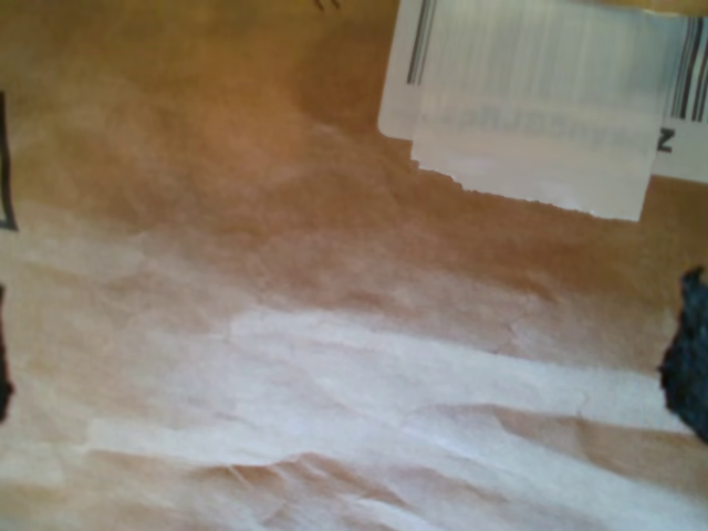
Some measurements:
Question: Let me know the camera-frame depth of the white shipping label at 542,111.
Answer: 144 millimeters

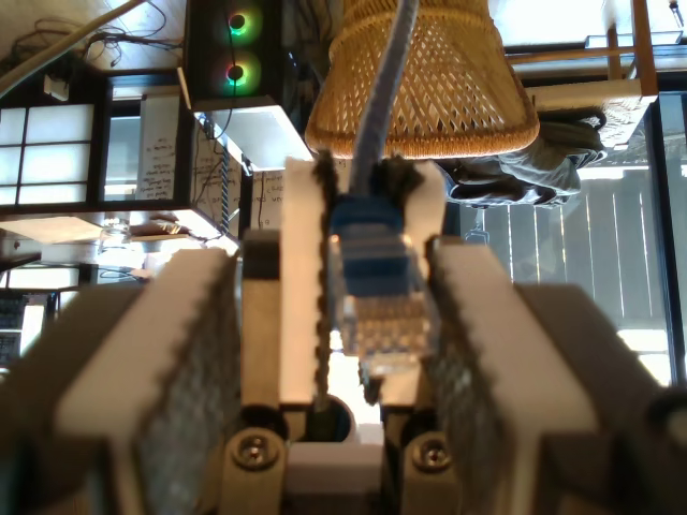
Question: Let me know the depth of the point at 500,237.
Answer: 3127 millimeters

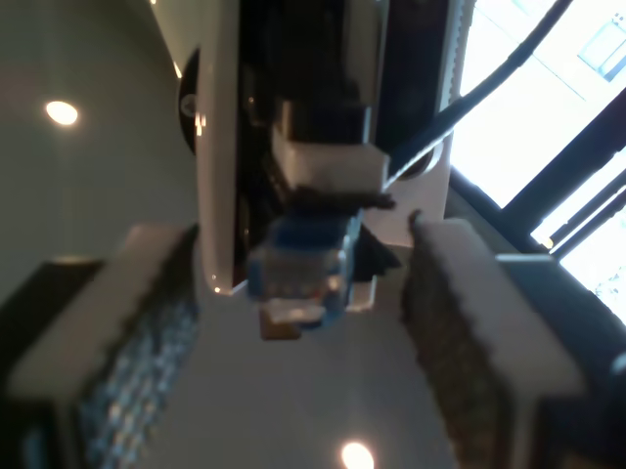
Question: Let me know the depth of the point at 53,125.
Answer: 2224 millimeters

